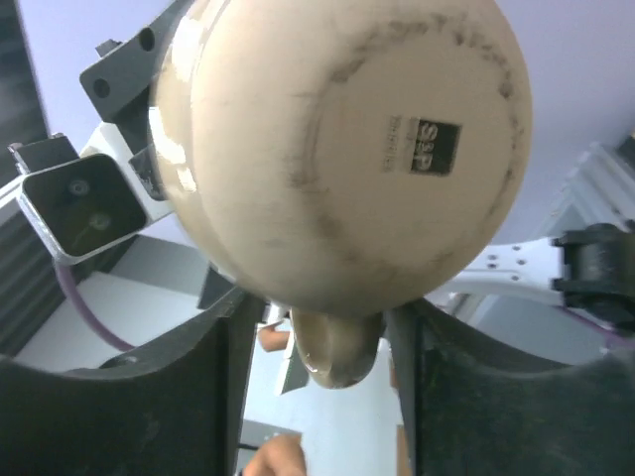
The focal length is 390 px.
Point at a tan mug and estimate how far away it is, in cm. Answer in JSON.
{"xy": [342, 141], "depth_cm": 7.4}
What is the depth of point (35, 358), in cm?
278.9
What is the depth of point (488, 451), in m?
0.063
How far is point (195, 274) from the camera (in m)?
3.576
